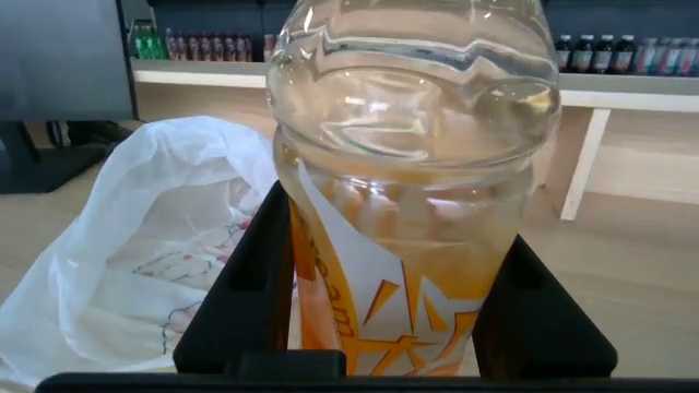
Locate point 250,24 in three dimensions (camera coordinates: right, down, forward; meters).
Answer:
(-0.542, -0.949, 1.959)

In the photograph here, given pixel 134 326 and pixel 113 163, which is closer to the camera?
pixel 134 326

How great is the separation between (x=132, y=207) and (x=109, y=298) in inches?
5.50

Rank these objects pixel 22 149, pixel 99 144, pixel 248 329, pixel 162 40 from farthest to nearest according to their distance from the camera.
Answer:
pixel 162 40, pixel 99 144, pixel 22 149, pixel 248 329

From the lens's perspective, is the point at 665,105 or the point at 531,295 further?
the point at 665,105

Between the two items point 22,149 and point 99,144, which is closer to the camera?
point 22,149

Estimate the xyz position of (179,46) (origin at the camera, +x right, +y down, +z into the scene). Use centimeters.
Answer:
(-88.1, -78.5, 185.2)

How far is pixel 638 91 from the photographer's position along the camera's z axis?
1.424 feet

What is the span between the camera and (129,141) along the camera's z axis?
1.501 ft

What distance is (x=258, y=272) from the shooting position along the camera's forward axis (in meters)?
0.083

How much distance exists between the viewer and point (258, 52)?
2011mm

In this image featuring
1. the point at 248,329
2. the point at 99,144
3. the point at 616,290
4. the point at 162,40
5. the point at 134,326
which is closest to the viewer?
the point at 248,329

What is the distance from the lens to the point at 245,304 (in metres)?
0.073

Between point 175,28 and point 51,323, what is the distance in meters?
2.175

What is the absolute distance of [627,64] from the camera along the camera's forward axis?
1.351 metres

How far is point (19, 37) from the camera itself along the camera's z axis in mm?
579

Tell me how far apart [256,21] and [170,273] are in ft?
6.175

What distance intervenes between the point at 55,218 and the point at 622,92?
786 mm

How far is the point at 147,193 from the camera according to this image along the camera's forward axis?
0.491 metres

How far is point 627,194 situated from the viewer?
1.826 feet

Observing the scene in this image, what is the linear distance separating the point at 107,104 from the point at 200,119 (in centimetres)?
25.2

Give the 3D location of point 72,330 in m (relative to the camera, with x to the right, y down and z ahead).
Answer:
(-0.240, 0.115, 0.309)

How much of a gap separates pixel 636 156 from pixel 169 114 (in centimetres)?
82.6
